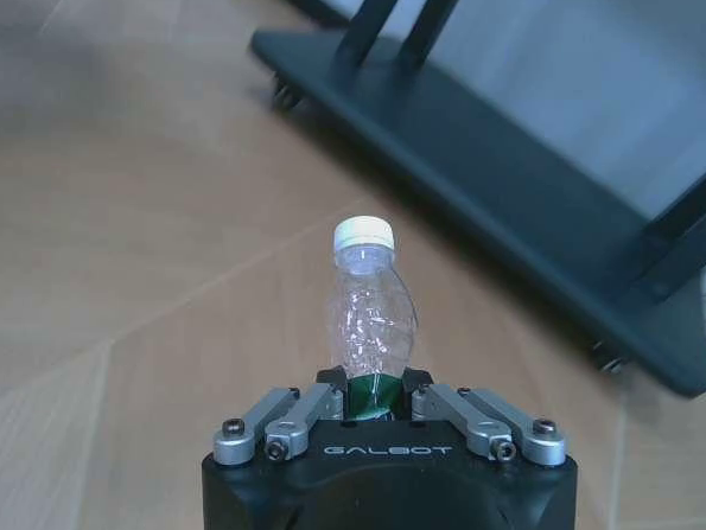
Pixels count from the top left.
Q: Estimate the distance that separates the surface at (203,417) and the surface at (94,72).
[a] 17.9 in
[b] 62.2 in
[c] 9.6 in
[d] 33.3 in
A: a
Q: Which is at less depth: the surface at (680,19) or the surface at (301,259)?
[a] the surface at (680,19)
[b] the surface at (301,259)
A: b
Q: I'd like to know which is nearer the camera: the surface at (116,231) or the surface at (184,434).
[a] the surface at (116,231)
[b] the surface at (184,434)
A: b
